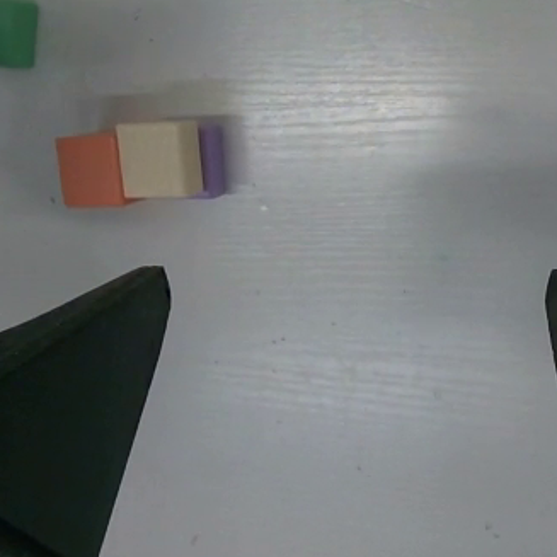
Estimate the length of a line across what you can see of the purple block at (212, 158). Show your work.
True size ~ 3.1 cm
Edges: (209, 198), (216, 125)
Apparent size = sqrt((216 - 209)**2 + (198 - 125)**2) = 73 px
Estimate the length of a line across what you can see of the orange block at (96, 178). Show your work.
True size ~ 3.0 cm
Edges: (90, 133), (101, 207)
Apparent size = sqrt((101 - 90)**2 + (207 - 133)**2) = 75 px
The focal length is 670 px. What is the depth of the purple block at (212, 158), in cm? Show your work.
Distance from the camera = focal length * true size / apparent size = 670 * 3.1 / 73 = 28.5 cm
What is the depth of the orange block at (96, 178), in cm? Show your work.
Distance from the camera = focal length * true size / apparent size = 670 * 3.0 / 75 = 26.8 cm
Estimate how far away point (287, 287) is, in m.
0.288
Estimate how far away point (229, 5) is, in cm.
27.3
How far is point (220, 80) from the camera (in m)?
0.280
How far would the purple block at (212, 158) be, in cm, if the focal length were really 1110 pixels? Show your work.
Distance from the camera = focal length * true size / apparent size = 1110 * 3.1 / 73 = 47.1 cm
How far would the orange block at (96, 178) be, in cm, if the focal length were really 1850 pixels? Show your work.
Distance from the camera = focal length * true size / apparent size = 1850 * 3.0 / 75 = 74.0 cm
